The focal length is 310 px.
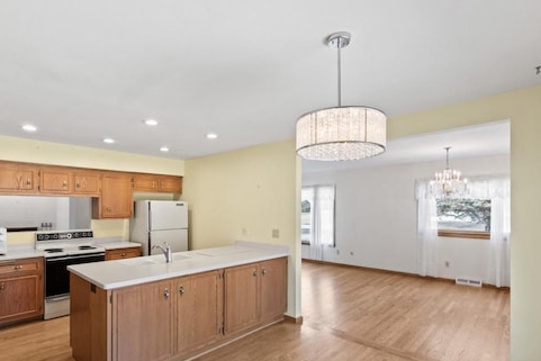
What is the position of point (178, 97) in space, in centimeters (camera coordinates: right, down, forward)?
(-77, -68, 256)

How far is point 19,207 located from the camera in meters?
3.95

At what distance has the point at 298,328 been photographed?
3.62m

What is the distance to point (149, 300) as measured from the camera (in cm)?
247

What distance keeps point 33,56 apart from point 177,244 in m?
3.62

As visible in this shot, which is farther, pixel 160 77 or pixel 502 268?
pixel 502 268

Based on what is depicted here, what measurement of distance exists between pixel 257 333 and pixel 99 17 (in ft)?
10.8

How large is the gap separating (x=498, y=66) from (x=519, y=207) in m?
1.11

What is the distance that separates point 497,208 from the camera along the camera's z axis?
18.8 ft

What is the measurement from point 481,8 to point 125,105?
257cm

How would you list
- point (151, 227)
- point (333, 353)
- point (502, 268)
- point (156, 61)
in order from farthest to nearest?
point (502, 268), point (151, 227), point (333, 353), point (156, 61)

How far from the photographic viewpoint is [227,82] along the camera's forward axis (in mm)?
2285

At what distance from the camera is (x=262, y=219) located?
4.24 meters

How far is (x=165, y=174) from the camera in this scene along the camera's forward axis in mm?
5374

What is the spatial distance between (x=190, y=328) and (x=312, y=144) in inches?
86.5

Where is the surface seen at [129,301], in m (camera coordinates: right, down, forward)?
(-1.13, 0.98, 2.34)

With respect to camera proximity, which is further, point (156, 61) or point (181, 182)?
point (181, 182)

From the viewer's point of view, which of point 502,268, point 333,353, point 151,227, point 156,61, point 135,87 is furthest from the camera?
point 502,268

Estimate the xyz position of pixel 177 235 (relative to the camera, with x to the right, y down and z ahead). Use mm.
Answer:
(-1566, 930, 4989)

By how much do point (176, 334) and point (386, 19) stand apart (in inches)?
111

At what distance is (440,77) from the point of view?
2.27 metres

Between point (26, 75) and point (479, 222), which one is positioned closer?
point (26, 75)

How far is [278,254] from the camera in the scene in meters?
3.87
